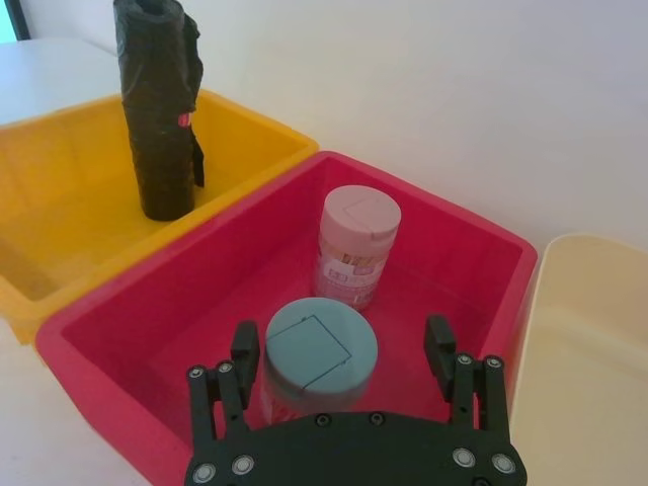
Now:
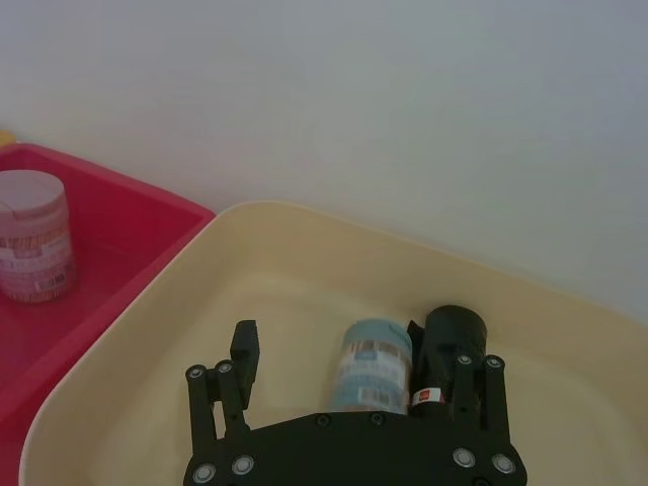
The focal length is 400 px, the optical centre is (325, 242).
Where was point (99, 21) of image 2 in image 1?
[401, 31]
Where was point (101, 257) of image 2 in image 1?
[386, 270]
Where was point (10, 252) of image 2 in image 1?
[351, 268]
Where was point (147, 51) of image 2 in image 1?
[446, 61]
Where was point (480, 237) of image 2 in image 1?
out of view
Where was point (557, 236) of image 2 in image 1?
out of view
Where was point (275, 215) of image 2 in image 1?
[586, 250]
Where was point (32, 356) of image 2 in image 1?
hidden
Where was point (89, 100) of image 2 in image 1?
[362, 106]
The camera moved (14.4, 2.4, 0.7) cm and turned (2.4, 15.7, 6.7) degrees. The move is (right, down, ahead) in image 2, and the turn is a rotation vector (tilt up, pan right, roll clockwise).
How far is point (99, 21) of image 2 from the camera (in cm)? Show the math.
Same point in image 1: (401, 31)
Lens distortion: small
With the camera's turn undone = (401, 31) rotated by (-2.4, -15.7, -6.7) degrees = (267, 52)
Shift in x = 267 − 99 = 168 px
Pixels from centre = 267 − 325 = -58 px
Depth = (focal length × move right − pixels from centre × move ahead) / shift = (400 × 14.4 − (-58) × 0.7) / 168 = (5760 − (-40.6)) / 168 = 5800.6 / 168 = 34.5 cm
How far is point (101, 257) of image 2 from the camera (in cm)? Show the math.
Same point in image 1: (386, 270)
Lens distortion: small
With the camera's turn undone = (386, 270) rotated by (-2.4, -15.7, -6.7) degrees = (280, 286)
Shift in x = 280 − 101 = 179 px
Pixels from centre = 280 − 325 = -45 px
Depth = (focal length × move right − pixels from centre × move ahead) / shift = (400 × 14.4 − (-45) × 0.7) / 179 = (5760 − (-31.5)) / 179 = 5791.5 / 179 = 32.4 cm
